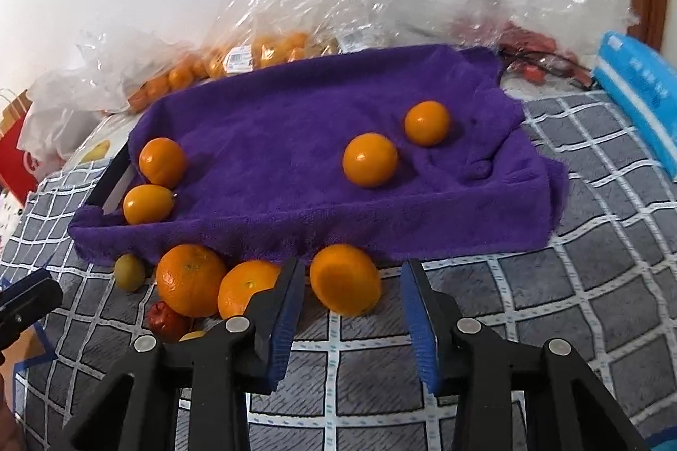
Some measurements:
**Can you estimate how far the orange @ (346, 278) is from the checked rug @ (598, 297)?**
Close to 5.1 inches.

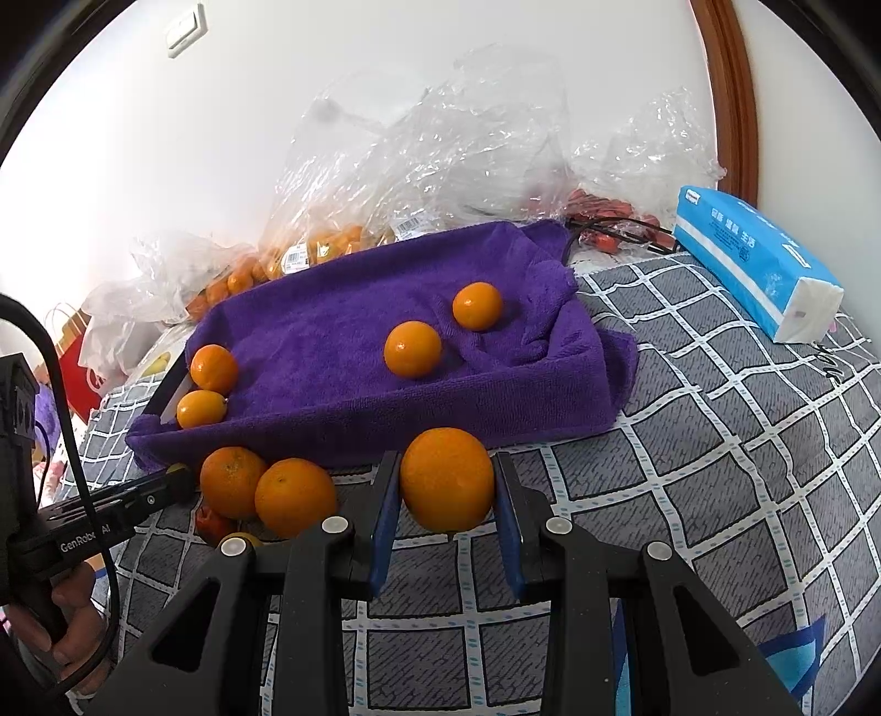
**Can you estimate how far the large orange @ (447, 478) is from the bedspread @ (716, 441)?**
Close to 4.8 inches.

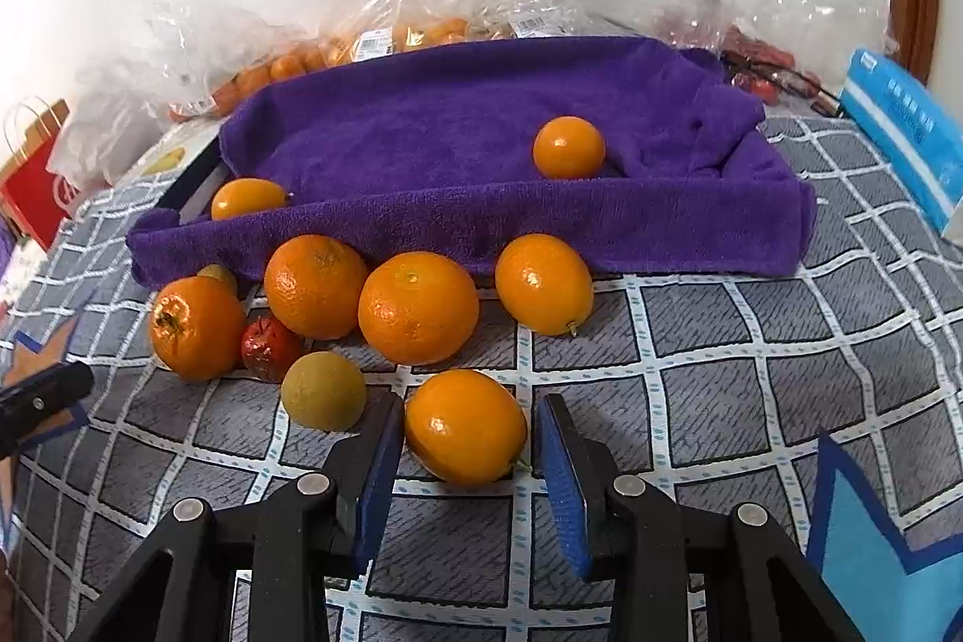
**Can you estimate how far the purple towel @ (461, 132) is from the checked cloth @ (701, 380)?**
Close to 7.6 inches.

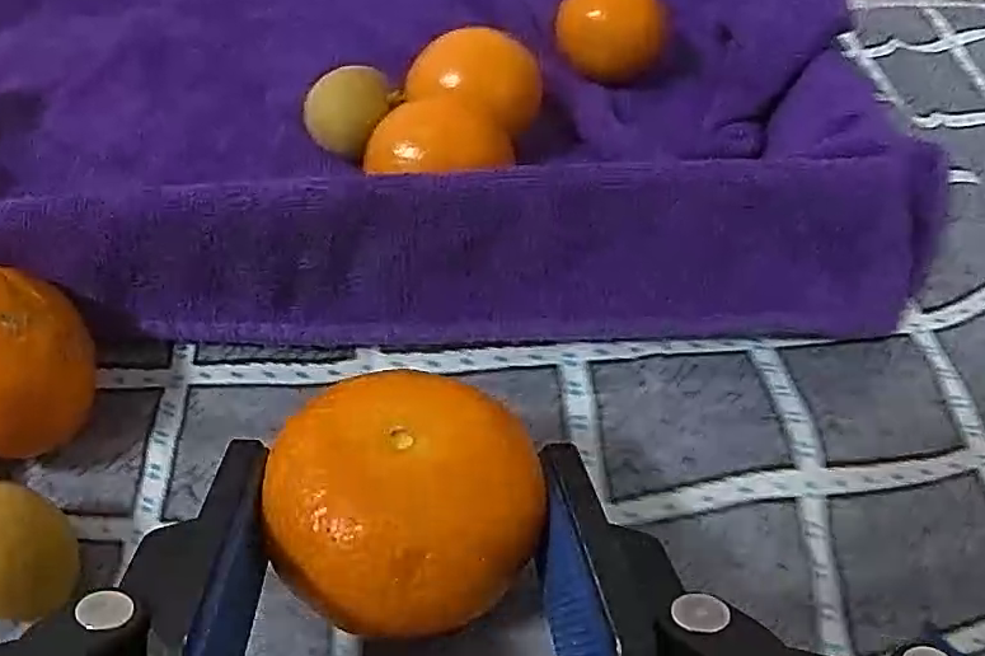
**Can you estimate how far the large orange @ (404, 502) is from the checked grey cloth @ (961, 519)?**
Close to 4.3 inches.

